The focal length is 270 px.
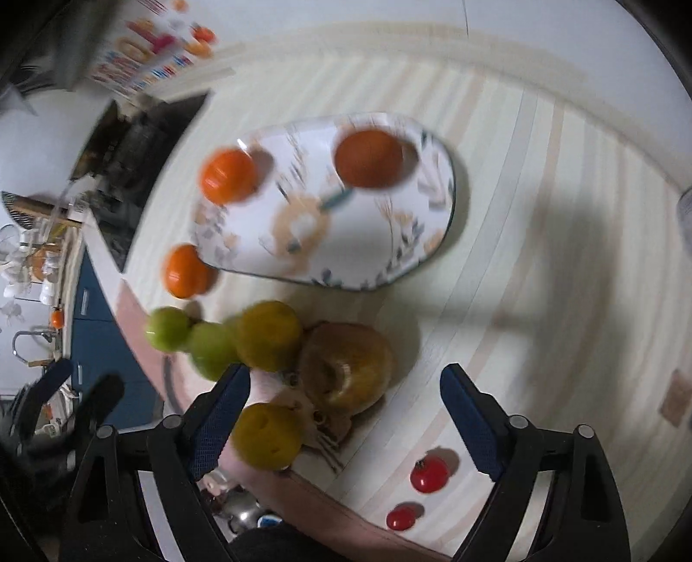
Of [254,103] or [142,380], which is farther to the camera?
[142,380]

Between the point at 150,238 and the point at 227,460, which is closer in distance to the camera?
the point at 227,460

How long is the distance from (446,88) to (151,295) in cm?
48.1

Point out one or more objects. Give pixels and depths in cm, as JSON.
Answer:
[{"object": "white floral plate", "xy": [346, 241], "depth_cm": 21.8}, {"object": "brown fruit", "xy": [346, 368], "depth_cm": 15.9}]

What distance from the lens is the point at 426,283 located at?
0.200 m

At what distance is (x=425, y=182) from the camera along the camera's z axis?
0.634 feet

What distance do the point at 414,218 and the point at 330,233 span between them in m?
0.072

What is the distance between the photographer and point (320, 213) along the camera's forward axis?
9.12 inches

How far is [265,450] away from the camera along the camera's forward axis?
0.175 metres

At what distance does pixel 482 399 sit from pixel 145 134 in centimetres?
74.5

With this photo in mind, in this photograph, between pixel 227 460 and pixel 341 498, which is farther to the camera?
pixel 227 460

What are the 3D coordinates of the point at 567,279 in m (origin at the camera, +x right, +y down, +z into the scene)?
(0.177, -0.011, 0.157)

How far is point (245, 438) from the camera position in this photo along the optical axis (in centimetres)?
17.9

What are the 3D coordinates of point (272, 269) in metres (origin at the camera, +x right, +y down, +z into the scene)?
(-0.061, -0.022, 0.225)

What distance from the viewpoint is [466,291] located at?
0.617ft

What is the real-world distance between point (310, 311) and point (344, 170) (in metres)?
0.121

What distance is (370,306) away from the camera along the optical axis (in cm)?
21.4

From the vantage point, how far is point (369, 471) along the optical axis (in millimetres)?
197
